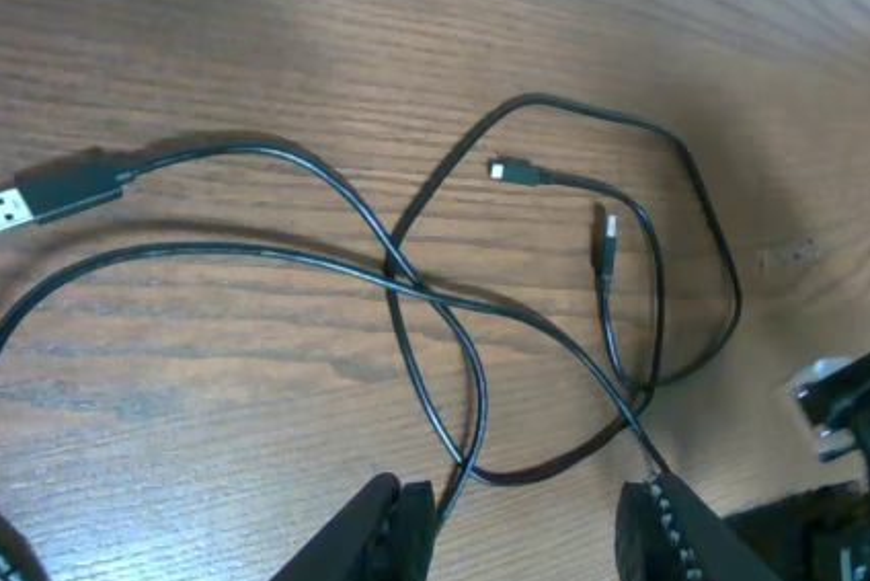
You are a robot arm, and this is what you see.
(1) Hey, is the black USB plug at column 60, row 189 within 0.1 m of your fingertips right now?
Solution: No.
